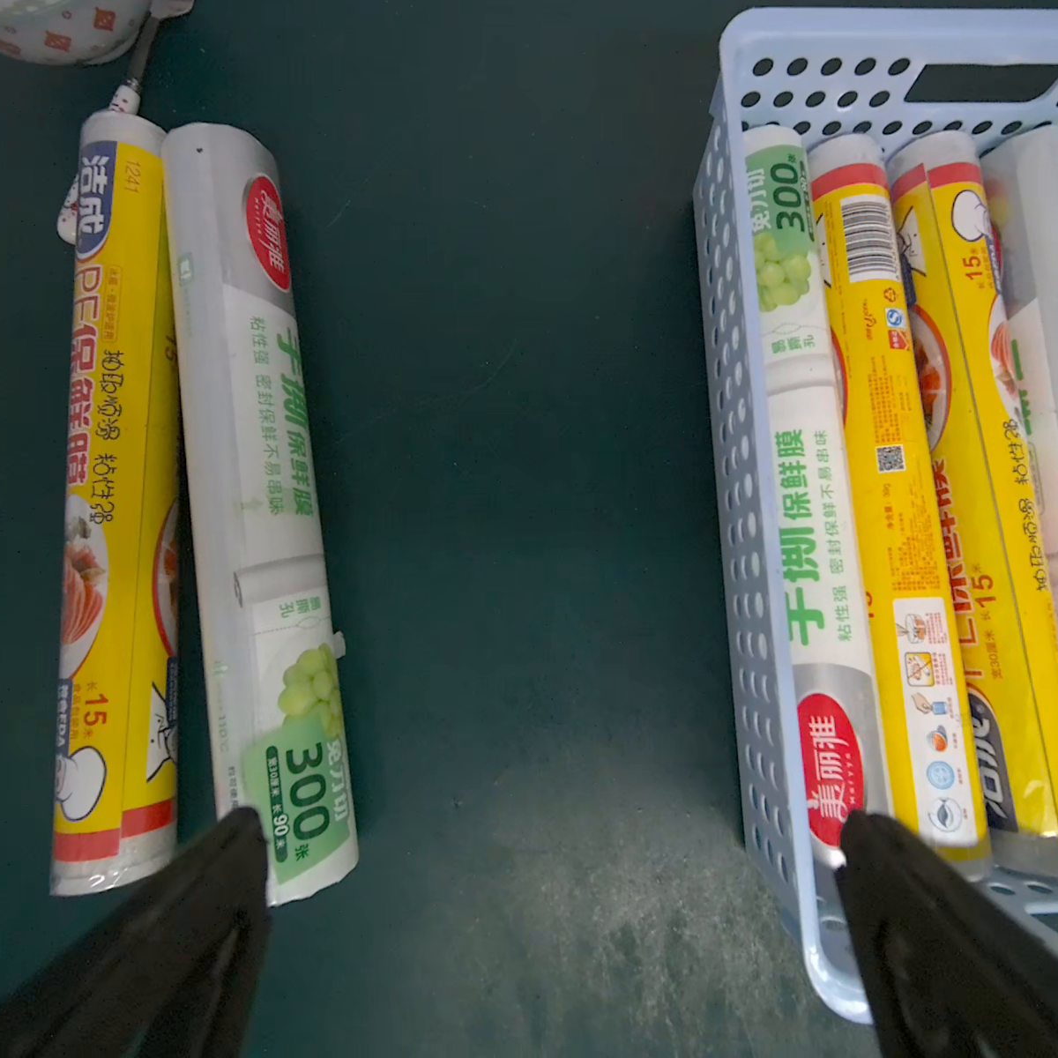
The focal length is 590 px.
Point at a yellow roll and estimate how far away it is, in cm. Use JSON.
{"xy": [114, 513], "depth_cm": 23.9}
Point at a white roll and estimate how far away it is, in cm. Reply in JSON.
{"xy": [264, 513], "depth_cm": 23.2}
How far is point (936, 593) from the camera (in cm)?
23.9
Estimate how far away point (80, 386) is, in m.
0.248
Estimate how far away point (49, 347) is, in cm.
28.5
